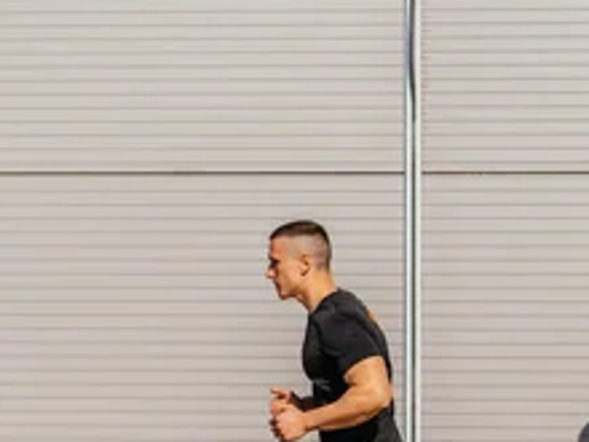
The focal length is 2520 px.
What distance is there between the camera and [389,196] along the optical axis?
31.3ft

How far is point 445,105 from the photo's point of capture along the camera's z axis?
9.53 m

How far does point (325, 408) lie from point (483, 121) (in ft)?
5.05

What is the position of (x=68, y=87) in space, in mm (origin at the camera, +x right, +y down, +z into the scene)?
(-867, -513, 9775)

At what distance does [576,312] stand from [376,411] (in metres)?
1.17

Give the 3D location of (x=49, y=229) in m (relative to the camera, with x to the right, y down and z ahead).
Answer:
(-0.94, 0.03, 9.73)

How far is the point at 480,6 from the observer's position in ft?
31.4

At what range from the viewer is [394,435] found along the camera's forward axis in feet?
28.7

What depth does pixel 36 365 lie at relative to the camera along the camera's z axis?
9683mm

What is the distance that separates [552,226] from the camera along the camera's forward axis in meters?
9.42

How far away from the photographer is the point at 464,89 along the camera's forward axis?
9531 mm

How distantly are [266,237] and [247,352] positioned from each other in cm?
44

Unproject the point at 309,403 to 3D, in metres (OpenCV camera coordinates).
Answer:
(0.05, 0.64, 8.90)

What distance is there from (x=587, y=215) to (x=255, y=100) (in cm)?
134

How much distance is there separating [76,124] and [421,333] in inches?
61.4

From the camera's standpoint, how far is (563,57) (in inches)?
374

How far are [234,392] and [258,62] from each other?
1.26 m

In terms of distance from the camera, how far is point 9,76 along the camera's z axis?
9823mm
